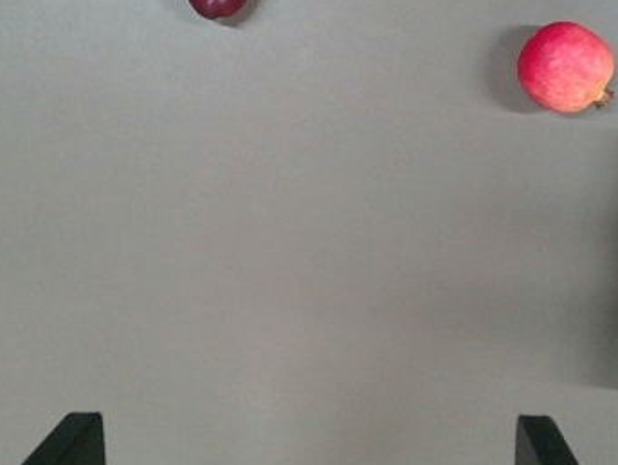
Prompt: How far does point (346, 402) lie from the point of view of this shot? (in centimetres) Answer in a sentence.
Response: Point (346, 402) lies at roughly 71.3 cm from the camera.

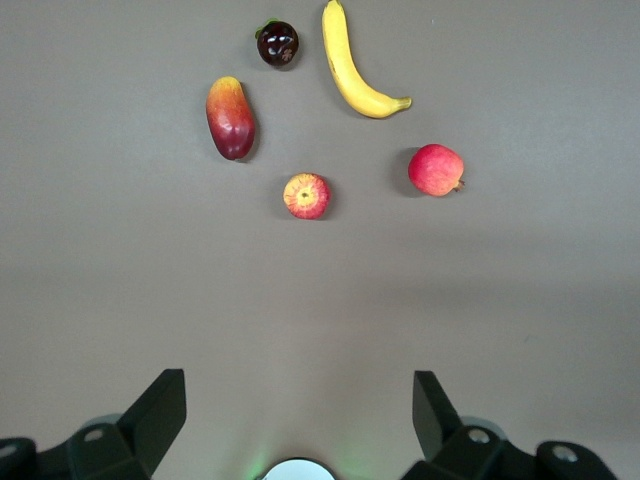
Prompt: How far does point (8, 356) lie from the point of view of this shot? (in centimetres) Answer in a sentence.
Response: Point (8, 356) lies at roughly 70.5 cm from the camera.

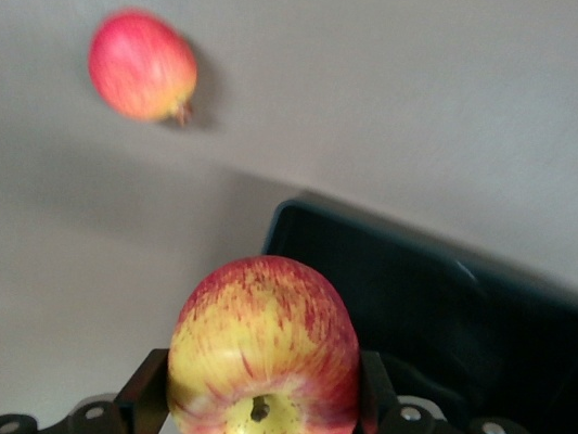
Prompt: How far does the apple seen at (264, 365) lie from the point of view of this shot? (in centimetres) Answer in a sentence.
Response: The apple seen at (264, 365) lies at roughly 12.9 cm from the camera.

